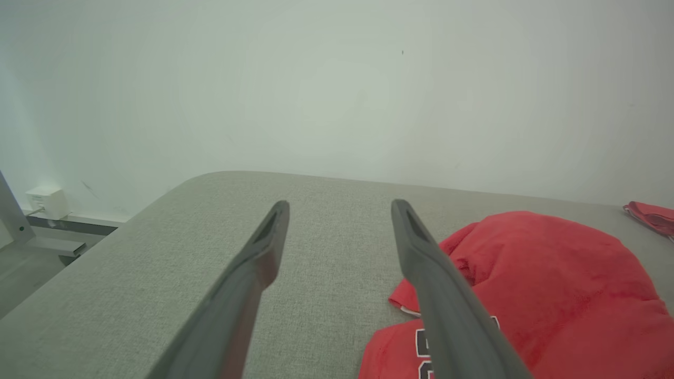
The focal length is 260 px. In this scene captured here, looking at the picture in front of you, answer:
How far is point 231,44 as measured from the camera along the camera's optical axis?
0.572 meters

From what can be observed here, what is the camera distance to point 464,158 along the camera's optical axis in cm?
65.1

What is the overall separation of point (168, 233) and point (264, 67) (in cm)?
44.4

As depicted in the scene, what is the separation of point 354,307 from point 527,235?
6.75 inches

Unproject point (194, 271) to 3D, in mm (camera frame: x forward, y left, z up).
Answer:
(270, 153, -77)

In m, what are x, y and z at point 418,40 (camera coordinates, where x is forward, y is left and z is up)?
(0.548, -0.178, 0.352)

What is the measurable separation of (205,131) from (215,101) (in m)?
0.086

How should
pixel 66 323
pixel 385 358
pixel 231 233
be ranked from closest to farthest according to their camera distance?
pixel 385 358 → pixel 66 323 → pixel 231 233

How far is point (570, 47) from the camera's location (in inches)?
20.90

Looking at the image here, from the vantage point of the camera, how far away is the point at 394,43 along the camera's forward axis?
21.82 inches

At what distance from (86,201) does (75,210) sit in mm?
65

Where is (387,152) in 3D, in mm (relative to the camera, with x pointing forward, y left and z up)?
(658, -131, 124)

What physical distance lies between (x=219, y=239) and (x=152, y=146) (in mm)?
553

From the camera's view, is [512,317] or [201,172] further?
[201,172]

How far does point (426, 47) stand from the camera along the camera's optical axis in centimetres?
55.2

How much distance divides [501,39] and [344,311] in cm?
64.9

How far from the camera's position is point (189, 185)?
467 millimetres

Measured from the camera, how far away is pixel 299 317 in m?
0.230

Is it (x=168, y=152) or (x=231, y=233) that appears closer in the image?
(x=231, y=233)

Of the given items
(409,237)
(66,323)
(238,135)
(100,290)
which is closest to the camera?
(409,237)

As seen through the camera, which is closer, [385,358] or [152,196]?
[385,358]

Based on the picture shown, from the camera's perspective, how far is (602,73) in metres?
0.546

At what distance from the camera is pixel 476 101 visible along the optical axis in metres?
0.592
